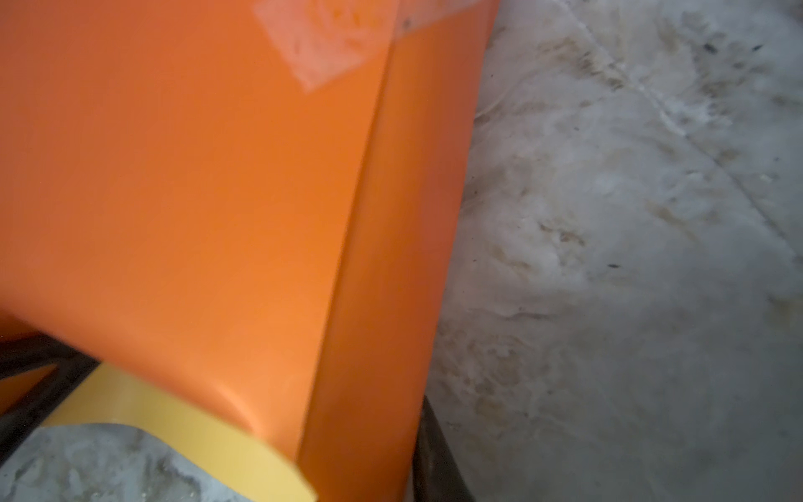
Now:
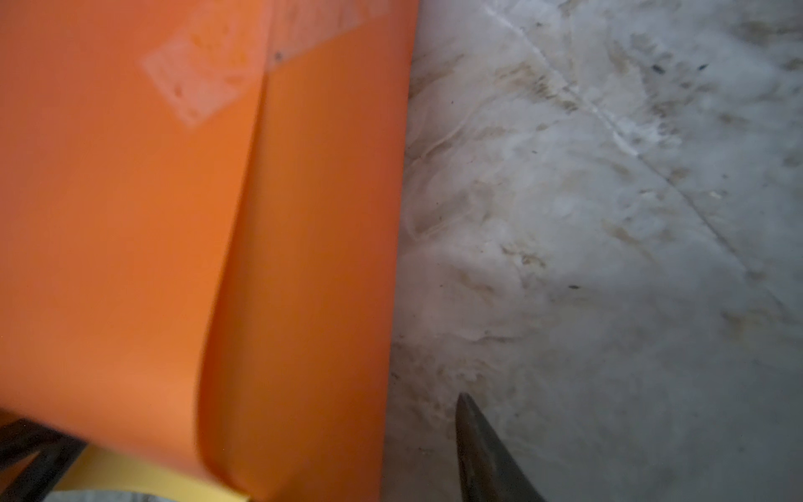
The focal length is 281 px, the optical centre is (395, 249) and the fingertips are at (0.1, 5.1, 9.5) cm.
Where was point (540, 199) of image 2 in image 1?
[581, 176]
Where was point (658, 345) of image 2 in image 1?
[700, 327]
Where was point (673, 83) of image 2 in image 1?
[725, 63]
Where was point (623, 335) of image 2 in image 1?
[663, 316]
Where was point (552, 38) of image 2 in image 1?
[599, 14]
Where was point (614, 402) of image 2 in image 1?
[652, 383]
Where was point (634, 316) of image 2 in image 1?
[676, 297]
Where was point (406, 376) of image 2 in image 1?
[436, 350]
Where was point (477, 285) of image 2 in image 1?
[512, 261]
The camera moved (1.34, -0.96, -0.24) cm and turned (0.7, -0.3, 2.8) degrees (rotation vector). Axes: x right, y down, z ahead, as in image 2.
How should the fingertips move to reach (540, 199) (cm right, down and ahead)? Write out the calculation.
In image 1: (581, 176)
Lens distortion: small
Without the rotation = (581, 176) rotated by (-0.7, 0.3, -2.8) degrees = (579, 170)
Parallax in x = 579 - 540 = 39 px
Pixels from centre = 579 - 395 = 184 px
Depth = (focal length * move right - pixels from centre * move ahead) / parallax = (281 * 1.34 - 184 * (-0.24)) / 39 = (376.54 - (-44.16)) / 39 = 420.7 / 39 = 10.8 cm
Right of the camera = (x - centre x) * depth / focal length = (540 - 395) * 10.8 / 281 = 5.6 cm
Down from the camera = (y - centre y) * depth / focal length = (199 - 249) * 10.8 / 281 = -1.9 cm
From the fingertips = (right, down, depth) - fingertips = (5.6, -1.9, 10.8) - (0.1, 5.1, 9.5) = (5.5, -7.0, 1.3) cm
Between the fingers? no
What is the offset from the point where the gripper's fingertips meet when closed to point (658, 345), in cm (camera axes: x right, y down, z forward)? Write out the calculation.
In image 1: (700, 327)
Lens distortion: small
Without the rotation = (700, 327) rotated by (-0.7, 0.3, -2.8) degrees = (708, 316)
Parallax in x = 708 - 658 = 50 px
Pixels from centre = 708 - 395 = 313 px
Depth = (focal length * move right - pixels from centre * move ahead) / parallax = (281 * 1.34 - 313 * (-0.24)) / 50 = (376.54 - (-75.12)) / 50 = 451.66 / 50 = 9.0 cm
Right of the camera ~ 8.5 cm
Down from the camera ~ 2.9 cm
From the fingertips = (right, down, depth) - fingertips = (8.5, 2.9, 9.0) - (0.1, 5.1, 9.5) = (8.4, -2.2, -0.5) cm
Between the fingers? no
